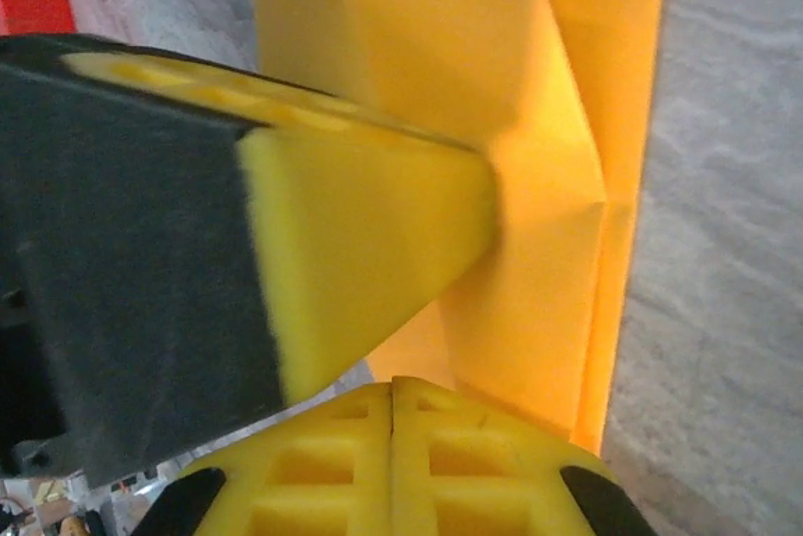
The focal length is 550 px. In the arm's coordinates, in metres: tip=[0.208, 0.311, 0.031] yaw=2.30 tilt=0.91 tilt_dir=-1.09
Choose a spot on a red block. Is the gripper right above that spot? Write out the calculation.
Red block: at (24, 9)
Going straight down, the gripper lands at: (447, 380)
Offset right in the picture ≈ -0.253 m
Offset up in the picture ≈ 0.088 m
Picture right, in the arm's axes = (cos(yaw), sin(yaw)) = (cos(2.30), sin(2.30)) = (-0.666, 0.746)
Picture up, in the arm's axes = (-sin(yaw), cos(yaw)) = (-0.746, -0.666)
Move = offset right · picture right + offset up · picture up = -0.253 · (-0.666, 0.746) + 0.088 · (-0.746, -0.666) = (0.103, -0.247) m
New position = tip + move = (0.208, 0.311) + (0.103, -0.247) = (0.311, 0.064) m
Distance to move = √(0.103² + (-0.247)²) = 0.268 m
Lined up (within 0.02 m)? 0.268 ≥ 0.02, so no
